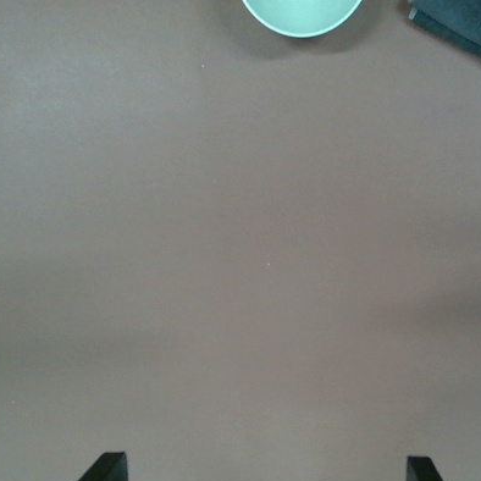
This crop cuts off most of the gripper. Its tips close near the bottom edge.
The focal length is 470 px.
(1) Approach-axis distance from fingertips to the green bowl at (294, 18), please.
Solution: The green bowl at (294, 18) is 30.6 cm ahead.
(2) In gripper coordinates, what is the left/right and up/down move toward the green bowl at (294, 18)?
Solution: Shift 0.7 cm to the right and 28.3 cm up.
